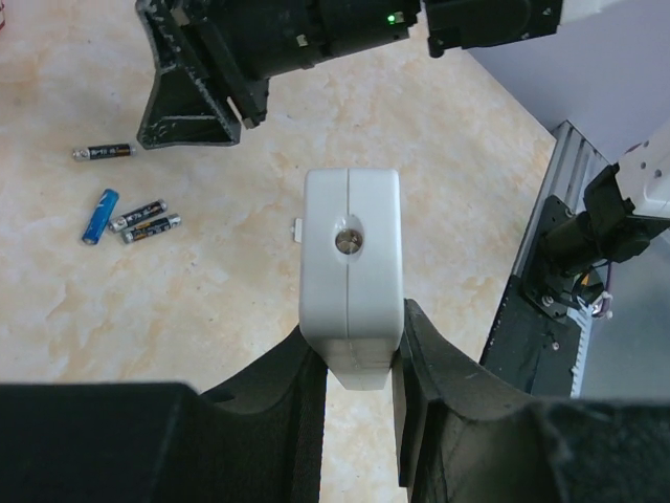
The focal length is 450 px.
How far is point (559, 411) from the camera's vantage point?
1.51 inches

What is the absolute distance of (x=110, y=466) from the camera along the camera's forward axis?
3.1 centimetres

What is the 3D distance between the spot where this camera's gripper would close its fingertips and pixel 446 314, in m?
0.323

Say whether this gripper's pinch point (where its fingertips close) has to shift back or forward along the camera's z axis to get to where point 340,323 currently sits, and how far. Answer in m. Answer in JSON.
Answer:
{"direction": "back", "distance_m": 0.061}

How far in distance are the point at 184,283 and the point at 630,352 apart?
555 millimetres

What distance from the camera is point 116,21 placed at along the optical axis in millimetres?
417

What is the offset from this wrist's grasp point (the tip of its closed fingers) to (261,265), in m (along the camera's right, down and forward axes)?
(-0.071, -0.008, 0.233)

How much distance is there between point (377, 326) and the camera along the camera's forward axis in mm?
87

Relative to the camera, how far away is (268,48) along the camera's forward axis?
0.272 m

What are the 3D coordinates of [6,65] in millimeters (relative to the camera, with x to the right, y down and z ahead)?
(-246, -140, 355)

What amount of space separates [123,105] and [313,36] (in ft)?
0.661

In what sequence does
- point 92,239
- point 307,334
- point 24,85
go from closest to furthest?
point 307,334 → point 92,239 → point 24,85

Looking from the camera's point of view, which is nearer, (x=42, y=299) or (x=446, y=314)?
(x=42, y=299)

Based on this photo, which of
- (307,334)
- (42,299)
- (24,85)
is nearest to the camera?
(307,334)

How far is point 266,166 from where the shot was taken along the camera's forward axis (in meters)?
0.426

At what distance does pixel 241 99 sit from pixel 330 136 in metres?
0.200

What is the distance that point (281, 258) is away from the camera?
15.45 inches

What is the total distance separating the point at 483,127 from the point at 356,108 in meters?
0.216

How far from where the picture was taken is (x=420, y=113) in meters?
0.572

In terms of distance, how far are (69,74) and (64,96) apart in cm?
2.3

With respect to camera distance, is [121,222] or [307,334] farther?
[121,222]

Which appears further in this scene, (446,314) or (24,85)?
(446,314)

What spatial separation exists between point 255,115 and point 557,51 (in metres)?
0.607

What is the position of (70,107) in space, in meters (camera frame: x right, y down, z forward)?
(-0.205, -0.112, 0.364)

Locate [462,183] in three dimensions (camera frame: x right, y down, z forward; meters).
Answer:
(0.158, -0.084, 0.551)

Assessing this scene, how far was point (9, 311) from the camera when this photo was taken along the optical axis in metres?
0.291

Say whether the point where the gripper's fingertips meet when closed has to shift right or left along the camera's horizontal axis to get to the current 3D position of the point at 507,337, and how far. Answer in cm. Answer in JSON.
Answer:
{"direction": "right", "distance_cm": 17.4}
